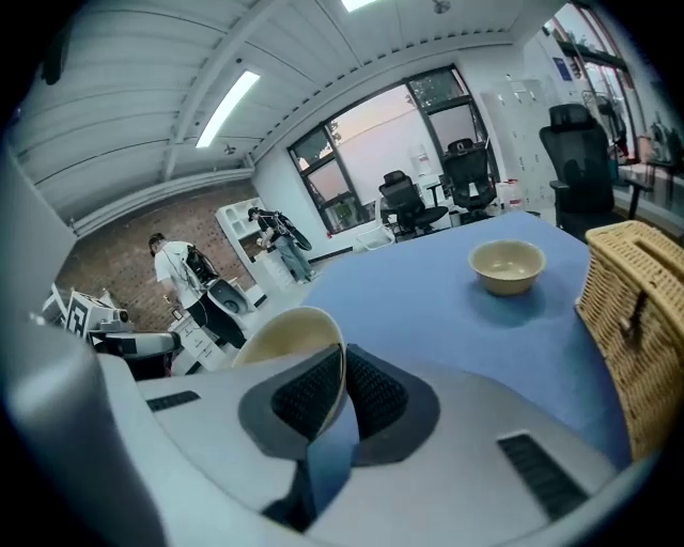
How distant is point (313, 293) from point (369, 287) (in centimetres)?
18.8

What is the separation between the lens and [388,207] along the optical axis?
2.083 m

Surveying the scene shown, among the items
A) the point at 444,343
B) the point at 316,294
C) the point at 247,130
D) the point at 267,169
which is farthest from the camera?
the point at 267,169

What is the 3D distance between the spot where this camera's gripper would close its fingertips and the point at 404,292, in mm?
233

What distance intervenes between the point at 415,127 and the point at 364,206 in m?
1.683

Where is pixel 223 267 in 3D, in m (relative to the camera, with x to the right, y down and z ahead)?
(-2.108, 0.042, 2.424)

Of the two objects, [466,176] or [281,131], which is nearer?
[466,176]

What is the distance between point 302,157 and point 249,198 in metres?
1.446

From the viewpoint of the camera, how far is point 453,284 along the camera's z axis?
0.254 m

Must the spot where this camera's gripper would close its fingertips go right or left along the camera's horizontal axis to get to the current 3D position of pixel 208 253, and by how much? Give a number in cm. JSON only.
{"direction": "left", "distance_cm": 227.5}

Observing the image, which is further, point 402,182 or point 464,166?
point 402,182

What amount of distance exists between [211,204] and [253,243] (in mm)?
1103

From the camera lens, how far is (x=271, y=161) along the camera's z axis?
2.908m

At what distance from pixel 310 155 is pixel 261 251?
86.51 inches

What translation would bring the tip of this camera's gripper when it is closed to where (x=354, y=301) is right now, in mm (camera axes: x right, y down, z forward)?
(27, 28, 245)

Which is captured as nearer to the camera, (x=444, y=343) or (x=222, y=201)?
(x=444, y=343)

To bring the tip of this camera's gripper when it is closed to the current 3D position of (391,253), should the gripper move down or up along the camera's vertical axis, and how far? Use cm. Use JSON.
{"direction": "up", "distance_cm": 8.9}

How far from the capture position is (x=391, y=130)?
221.0cm

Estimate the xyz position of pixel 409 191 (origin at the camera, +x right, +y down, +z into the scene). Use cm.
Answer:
(88.7, -100.9, 201.7)

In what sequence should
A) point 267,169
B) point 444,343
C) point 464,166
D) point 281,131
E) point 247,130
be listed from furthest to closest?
point 267,169
point 281,131
point 247,130
point 464,166
point 444,343

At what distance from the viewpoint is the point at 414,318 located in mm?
236

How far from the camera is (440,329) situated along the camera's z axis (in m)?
0.197

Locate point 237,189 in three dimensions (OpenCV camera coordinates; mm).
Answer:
(-2263, -1597, 2856)

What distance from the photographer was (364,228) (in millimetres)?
3158

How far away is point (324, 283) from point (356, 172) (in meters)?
2.903

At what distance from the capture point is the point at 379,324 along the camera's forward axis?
0.854 feet

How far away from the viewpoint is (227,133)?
5.786 feet
